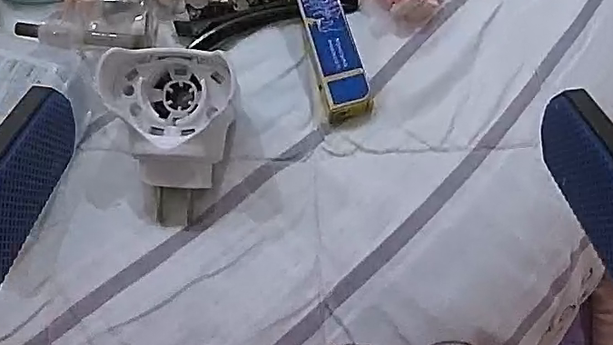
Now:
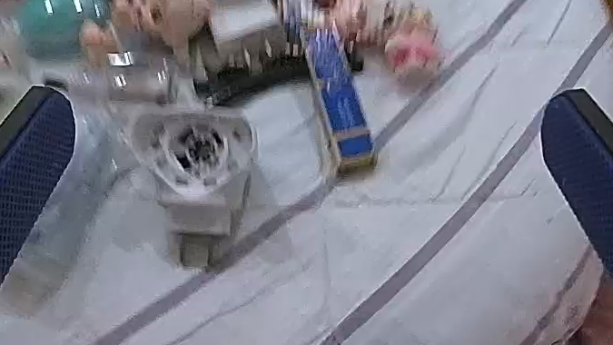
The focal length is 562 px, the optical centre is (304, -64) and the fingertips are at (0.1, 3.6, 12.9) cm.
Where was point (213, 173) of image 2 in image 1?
[191, 120]
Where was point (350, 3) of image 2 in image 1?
out of view
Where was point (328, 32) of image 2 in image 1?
out of view
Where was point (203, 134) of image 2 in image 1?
[181, 78]
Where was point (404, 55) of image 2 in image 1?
out of view
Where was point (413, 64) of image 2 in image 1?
out of view
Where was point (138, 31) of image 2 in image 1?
out of view
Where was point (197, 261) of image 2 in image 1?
[176, 219]
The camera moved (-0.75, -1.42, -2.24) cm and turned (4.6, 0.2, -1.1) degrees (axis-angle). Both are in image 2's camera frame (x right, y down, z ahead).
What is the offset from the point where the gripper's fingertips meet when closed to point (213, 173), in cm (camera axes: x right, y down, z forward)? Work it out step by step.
Match in image 1: (191, 120)
Lens distortion: large, but it mostly cancels out here
Without the rotation = (191, 120) rotated by (-4.6, -0.2, 1.1) degrees = (181, 169)
Disparity in x = 181 − 213 = -32 px
Pixels from centre = 181 − 304 = -123 px
Depth = (focal length × move right − pixels from centre × move ahead) / disparity = (562 × (-0.75) − (-123) × (-2.24)) / (-32) = (-421.5 − 275.52) / (-32) = -697.02 / (-32) = 21.8 cm
Right of the camera ≈ -3.8 cm
Down from the camera ≈ 9.9 cm
Offset = (right, down, depth) − fingertips = (-3.8, 9.9, 21.8) − (0.1, 3.6, 12.9) = (-3.9, 6.3, 8.9) cm
Between the fingers? no
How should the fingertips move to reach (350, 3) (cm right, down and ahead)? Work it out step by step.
Match in image 1: out of view, so can't triangulate
Estimated depth ≈ 32.2 cm
Right of the camera = (x − centre x) × depth / focal length = (350 − 304) × 32.2 / 562 = 2.6 cm
Down from the camera = (y − centre y) × depth / focal length = (3 − (-64)) × 32.2 / 562 = 3.8 cm
Offset = (right, down, depth) − fingertips = (2.6, 3.8, 32.2) − (0.1, 3.6, 12.9) = (2.5, 0.2, 19.3) cm
Between the fingers? no
